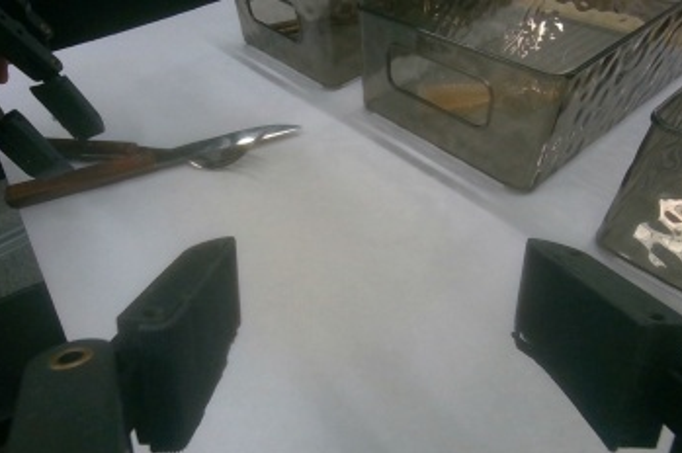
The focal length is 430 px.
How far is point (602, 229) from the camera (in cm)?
22.1
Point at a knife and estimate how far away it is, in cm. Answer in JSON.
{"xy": [212, 153], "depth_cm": 31.0}
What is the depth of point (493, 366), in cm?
18.7
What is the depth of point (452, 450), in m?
0.165
